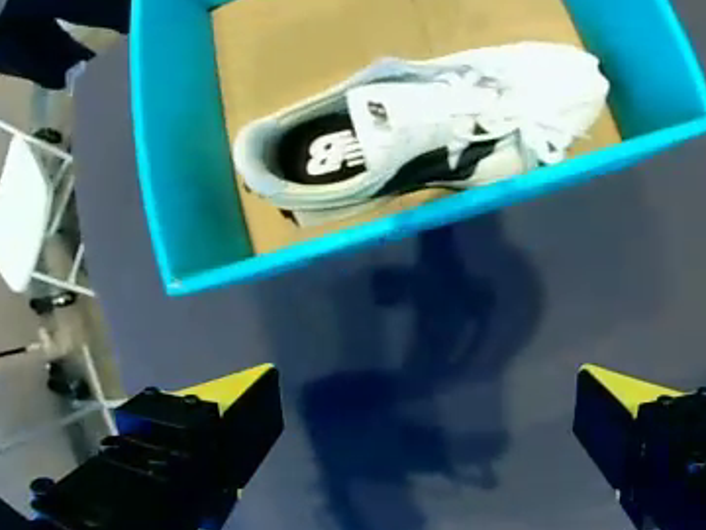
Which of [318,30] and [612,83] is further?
[318,30]

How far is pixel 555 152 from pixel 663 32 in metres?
0.12

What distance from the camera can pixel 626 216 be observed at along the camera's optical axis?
1.033ft

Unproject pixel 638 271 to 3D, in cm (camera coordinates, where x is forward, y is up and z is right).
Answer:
(31.6, -1.3, 25.8)

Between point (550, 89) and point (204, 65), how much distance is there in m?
0.32

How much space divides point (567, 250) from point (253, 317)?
29.6cm

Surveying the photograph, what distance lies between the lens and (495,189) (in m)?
0.21

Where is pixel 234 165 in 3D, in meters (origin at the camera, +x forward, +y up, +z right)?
(0.383, 0.092, -0.117)

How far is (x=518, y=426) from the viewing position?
13.68 inches

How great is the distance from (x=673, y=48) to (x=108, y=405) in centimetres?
184.9

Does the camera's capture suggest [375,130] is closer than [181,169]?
Yes

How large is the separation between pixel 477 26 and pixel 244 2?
24.8 cm

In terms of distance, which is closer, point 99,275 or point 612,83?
point 612,83

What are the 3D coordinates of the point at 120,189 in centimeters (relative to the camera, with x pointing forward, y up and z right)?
(42.0, 7.6, -27.2)

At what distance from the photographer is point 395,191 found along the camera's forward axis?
30.5 centimetres

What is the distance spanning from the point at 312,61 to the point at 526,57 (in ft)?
0.66

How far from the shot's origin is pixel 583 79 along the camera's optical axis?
25.1 centimetres

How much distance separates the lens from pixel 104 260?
0.43m

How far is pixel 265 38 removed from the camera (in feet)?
1.21

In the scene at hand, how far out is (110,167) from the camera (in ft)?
1.39

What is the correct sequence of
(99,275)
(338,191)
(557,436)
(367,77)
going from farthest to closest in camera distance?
(99,275) > (557,436) > (338,191) > (367,77)

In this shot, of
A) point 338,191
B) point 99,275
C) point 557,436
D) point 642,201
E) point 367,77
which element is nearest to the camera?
point 367,77

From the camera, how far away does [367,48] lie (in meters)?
0.35
